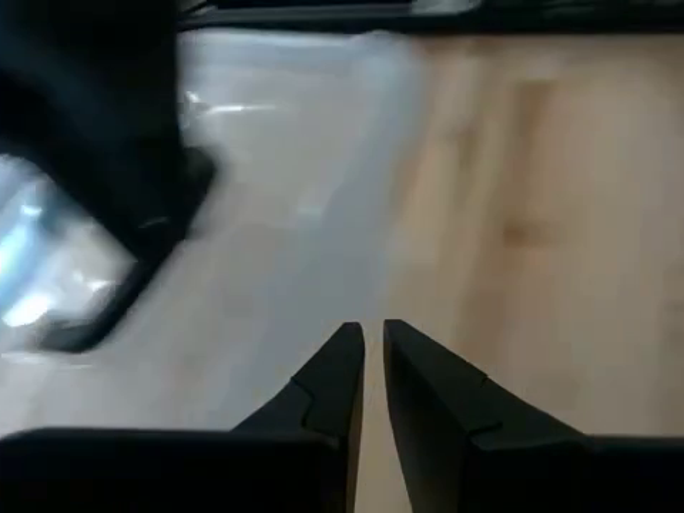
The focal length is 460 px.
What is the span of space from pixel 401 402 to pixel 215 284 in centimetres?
29.1

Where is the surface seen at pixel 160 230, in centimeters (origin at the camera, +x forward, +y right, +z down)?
(15.5, -6.2, -0.9)

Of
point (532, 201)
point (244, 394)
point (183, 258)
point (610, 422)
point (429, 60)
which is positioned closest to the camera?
point (610, 422)

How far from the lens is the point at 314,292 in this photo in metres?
0.335

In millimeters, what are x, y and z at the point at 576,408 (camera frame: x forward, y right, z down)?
(261, 131, 85)

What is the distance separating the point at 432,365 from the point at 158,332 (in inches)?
12.13

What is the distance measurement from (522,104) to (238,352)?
0.305 m

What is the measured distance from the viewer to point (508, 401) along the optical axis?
6.7cm

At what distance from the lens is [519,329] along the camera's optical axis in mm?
291

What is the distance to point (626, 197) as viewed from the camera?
0.326m

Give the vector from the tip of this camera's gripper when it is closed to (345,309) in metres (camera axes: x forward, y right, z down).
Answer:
(0.213, -0.004, 0.017)

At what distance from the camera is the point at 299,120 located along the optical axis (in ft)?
1.444

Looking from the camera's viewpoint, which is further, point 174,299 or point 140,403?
point 174,299

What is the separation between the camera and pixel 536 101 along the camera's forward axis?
39.0cm

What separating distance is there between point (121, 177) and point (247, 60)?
0.419m

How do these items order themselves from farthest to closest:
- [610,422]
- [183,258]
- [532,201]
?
[183,258] > [532,201] > [610,422]

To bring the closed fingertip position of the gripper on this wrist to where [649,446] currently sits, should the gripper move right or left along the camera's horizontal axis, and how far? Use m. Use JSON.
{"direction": "right", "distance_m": 0.018}

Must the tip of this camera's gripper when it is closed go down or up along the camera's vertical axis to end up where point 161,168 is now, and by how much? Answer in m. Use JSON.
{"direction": "up", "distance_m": 0.048}

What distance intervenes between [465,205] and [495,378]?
0.131 meters

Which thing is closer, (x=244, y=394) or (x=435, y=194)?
(x=244, y=394)

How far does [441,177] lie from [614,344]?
169mm

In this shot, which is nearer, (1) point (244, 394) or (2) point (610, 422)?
(2) point (610, 422)

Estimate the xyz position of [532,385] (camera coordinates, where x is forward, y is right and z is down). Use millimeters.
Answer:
(272, 111, 75)

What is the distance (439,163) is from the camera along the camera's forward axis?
376 millimetres

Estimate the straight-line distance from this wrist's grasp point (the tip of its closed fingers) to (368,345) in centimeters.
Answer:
20.0

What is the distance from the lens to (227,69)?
1.681ft

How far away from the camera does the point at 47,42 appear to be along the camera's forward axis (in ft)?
0.396
